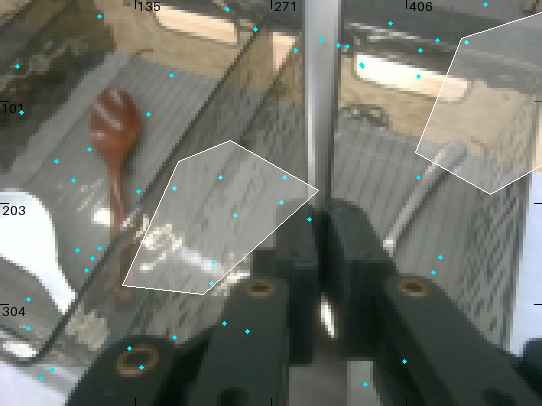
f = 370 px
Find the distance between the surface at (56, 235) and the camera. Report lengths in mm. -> 276mm
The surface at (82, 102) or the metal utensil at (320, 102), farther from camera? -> the surface at (82, 102)
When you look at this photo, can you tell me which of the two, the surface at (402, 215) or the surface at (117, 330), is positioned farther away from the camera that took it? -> the surface at (402, 215)
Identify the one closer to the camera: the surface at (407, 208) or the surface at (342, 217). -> the surface at (342, 217)
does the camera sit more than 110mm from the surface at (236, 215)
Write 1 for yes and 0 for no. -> 1
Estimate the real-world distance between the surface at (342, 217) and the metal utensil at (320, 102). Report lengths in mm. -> 27mm
